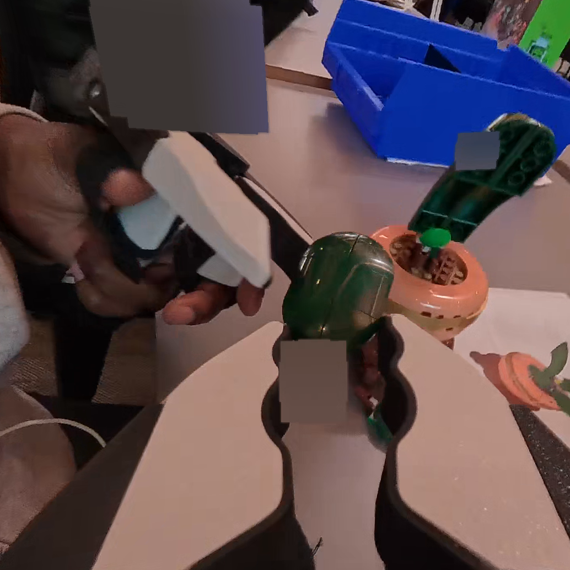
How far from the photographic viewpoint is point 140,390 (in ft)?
2.96

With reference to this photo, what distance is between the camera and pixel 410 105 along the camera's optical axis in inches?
19.62

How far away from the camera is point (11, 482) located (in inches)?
7.89

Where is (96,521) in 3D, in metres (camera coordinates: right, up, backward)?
(-0.029, -0.037, -0.068)

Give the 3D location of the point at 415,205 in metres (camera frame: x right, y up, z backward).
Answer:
(0.141, 0.080, -0.475)

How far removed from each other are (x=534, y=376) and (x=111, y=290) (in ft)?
0.92

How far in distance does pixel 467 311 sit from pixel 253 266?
0.15 m

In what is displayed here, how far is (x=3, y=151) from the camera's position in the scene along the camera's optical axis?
0.24 meters

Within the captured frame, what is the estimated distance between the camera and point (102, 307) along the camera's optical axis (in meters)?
0.23

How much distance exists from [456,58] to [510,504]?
2.450 ft

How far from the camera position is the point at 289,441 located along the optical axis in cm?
22.7

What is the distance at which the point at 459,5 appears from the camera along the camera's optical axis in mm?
4072

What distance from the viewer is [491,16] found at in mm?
995

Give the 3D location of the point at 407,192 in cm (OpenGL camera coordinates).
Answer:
(13.6, 9.6, -49.1)

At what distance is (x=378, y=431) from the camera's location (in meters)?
0.24
